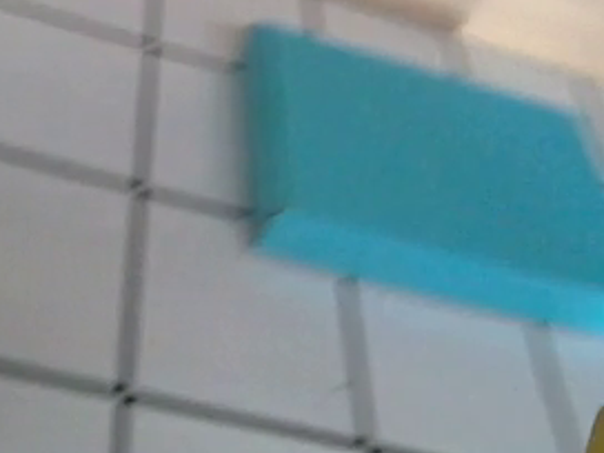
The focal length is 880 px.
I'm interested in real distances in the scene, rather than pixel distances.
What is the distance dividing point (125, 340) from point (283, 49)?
0.182 meters

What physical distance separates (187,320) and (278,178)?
0.078 metres

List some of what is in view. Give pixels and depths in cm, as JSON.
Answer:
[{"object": "box", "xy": [436, 178], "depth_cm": 43.7}]

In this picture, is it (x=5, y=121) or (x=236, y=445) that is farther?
(x=5, y=121)

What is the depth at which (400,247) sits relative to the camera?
0.403 m

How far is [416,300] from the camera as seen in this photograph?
425 mm

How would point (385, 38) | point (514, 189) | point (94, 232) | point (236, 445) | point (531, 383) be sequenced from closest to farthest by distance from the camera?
point (236, 445) → point (94, 232) → point (531, 383) → point (514, 189) → point (385, 38)

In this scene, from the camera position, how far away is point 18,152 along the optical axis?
1.211 feet

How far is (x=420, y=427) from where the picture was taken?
0.382 meters

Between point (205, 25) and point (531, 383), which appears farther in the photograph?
point (205, 25)

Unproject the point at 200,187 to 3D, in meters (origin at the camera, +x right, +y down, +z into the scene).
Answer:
(-0.047, -0.018, 0.406)

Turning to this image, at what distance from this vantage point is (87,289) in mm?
344

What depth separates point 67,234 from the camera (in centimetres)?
35.6

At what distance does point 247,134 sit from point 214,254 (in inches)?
3.21

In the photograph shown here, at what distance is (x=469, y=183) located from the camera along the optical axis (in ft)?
1.466

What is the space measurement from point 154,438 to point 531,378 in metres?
0.188

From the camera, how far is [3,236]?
1.116 feet

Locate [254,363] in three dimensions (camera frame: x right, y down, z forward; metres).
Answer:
(-0.020, 0.054, 0.362)
